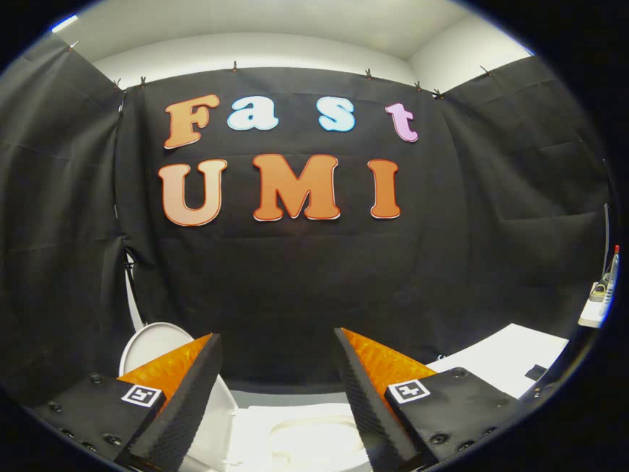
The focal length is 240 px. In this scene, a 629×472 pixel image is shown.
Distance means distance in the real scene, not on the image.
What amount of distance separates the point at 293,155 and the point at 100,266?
1142mm

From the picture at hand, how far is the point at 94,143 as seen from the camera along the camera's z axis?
2.237ft

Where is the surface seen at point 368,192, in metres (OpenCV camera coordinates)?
(0.274, -0.250, 1.153)

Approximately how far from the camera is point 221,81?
1.029 metres

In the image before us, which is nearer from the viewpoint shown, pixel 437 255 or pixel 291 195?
pixel 291 195

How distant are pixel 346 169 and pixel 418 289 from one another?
843 millimetres

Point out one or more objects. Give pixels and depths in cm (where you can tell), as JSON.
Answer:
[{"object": "black cloth wall", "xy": [279, 275], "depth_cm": 109.6}, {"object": "toilet lid", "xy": [156, 343], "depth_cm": 35.7}, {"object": "white shelf", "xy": [593, 311]}, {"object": "white table", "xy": [506, 361]}]

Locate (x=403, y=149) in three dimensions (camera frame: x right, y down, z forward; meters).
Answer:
(0.523, -0.561, 1.200)

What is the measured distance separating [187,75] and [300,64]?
720 millimetres

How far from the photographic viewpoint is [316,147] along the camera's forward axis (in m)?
1.107

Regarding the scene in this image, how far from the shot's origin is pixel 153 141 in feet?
3.141

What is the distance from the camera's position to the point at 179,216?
1017 millimetres

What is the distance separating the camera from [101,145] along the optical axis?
73.8 centimetres

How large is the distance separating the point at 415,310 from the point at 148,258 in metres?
1.543

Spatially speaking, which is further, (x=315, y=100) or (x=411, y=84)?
(x=411, y=84)

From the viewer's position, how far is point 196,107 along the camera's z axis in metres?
1.010

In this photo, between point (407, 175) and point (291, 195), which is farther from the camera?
point (407, 175)

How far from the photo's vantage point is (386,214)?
1.173 metres
